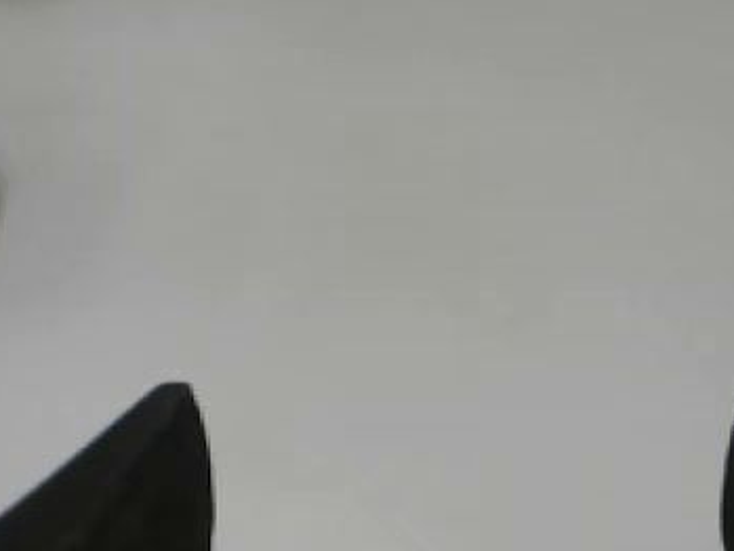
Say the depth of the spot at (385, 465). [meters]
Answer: Somewhere near 0.356 meters.
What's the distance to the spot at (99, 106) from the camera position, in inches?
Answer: Somewhere near 18.8 inches.
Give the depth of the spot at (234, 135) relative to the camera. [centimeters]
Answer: Close to 45.8 centimeters.
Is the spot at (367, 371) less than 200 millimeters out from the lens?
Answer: No.
